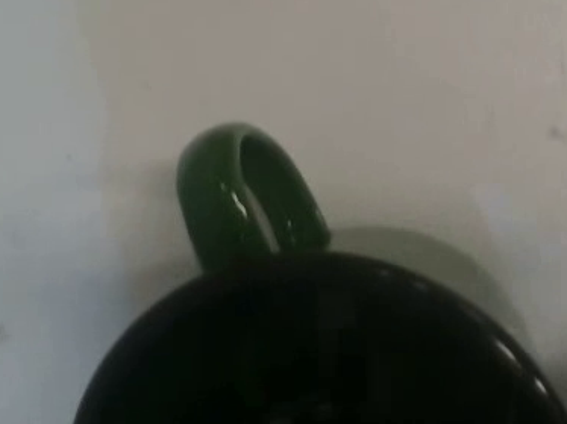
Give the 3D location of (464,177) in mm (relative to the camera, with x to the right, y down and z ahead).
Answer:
(43, -8, 215)

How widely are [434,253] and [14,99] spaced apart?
112 millimetres

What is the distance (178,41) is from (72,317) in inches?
2.99

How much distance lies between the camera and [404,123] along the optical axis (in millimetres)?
217

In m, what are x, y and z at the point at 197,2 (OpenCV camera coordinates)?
(-0.021, -0.051, 0.224)

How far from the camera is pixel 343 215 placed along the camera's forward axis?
0.223m

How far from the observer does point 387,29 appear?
215 millimetres

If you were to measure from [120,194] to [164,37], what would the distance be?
0.041 metres

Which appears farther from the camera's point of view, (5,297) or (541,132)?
(5,297)

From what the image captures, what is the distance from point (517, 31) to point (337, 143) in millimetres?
50

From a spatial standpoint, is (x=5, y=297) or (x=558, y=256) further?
(x=5, y=297)

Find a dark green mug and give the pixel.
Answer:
(313, 403)

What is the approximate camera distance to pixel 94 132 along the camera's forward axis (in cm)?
23.4

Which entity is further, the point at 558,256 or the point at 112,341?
the point at 112,341

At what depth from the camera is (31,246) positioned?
0.241 metres

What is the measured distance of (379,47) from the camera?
216mm

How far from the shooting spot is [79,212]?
23.7 centimetres

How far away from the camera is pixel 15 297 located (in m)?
0.244
